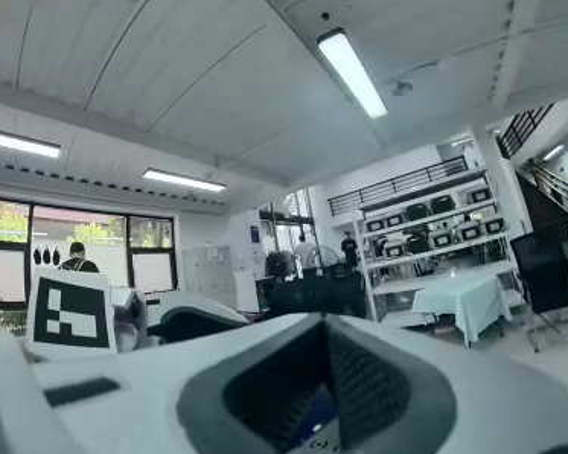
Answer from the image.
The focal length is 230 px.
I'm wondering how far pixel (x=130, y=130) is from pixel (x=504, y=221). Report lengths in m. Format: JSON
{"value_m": 4.39}
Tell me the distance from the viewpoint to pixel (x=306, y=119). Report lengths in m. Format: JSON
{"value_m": 2.57}
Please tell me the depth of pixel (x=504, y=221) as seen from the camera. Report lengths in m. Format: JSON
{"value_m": 1.98}
